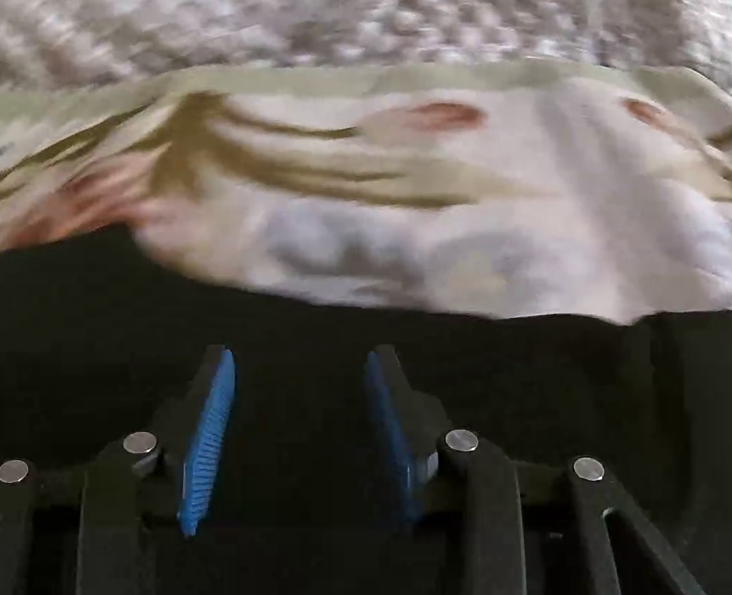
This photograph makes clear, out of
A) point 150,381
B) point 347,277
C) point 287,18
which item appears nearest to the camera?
point 150,381

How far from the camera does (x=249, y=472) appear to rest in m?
0.133

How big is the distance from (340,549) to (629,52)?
1.747 feet

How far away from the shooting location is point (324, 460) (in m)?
0.137

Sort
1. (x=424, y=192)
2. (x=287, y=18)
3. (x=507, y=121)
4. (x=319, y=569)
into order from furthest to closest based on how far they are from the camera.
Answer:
(x=287, y=18) > (x=507, y=121) > (x=424, y=192) > (x=319, y=569)

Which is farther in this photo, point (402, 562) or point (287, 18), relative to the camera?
point (287, 18)

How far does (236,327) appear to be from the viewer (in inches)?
6.76

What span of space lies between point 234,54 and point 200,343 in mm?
352

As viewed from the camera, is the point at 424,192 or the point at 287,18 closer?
the point at 424,192

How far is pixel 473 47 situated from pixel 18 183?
45.4 centimetres

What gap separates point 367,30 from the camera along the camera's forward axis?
37.1 centimetres

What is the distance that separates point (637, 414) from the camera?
13.3 centimetres

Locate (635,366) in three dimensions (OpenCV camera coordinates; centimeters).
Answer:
(10.5, 2.9, 14.3)

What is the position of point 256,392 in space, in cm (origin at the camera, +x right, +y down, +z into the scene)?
(-3.9, 3.5, 15.3)

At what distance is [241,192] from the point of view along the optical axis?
0.809 ft

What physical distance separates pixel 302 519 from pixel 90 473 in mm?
78

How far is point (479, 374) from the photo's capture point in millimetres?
156

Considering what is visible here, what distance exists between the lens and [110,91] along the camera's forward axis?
36.4 centimetres

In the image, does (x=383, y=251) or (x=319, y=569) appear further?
(x=383, y=251)

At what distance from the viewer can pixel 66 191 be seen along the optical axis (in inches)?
9.19

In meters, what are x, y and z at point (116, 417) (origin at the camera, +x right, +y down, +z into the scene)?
(-0.094, 0.049, 0.143)

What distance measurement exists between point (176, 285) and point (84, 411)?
0.072 metres

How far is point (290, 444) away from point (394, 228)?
0.410ft
